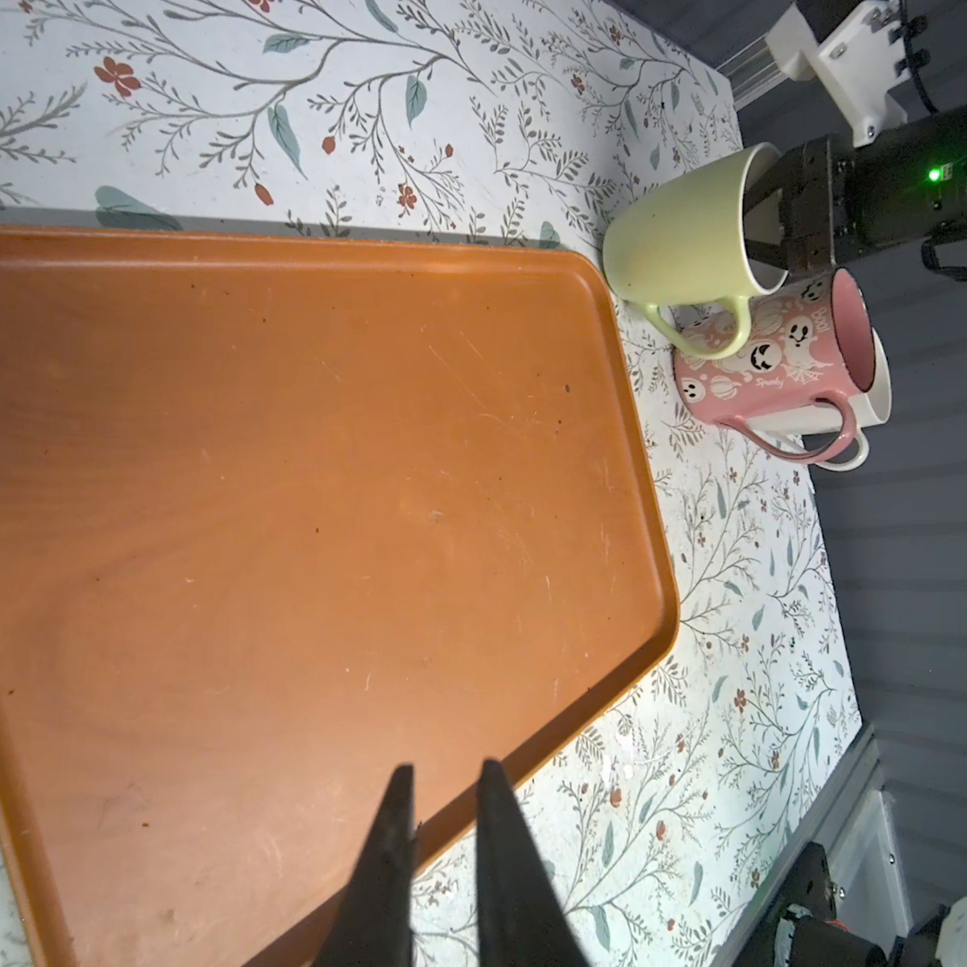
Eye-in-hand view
The along-axis distance from the fingertips to the orange tray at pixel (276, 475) works out to 5.8 inches.
Centering the claw on the yellow-green mug at pixel (674, 246) means moving it 5.9 inches to the right and 2.2 inches up.
The lateral offset of the pink mug at pixel (803, 360) from the gripper fingertips is 9.8 inches to the right.
For the fingertips to be even with the yellow-green mug at pixel (674, 246), the arm must advance 12.5 inches.
Relative to the gripper, the orange tray is on the left.
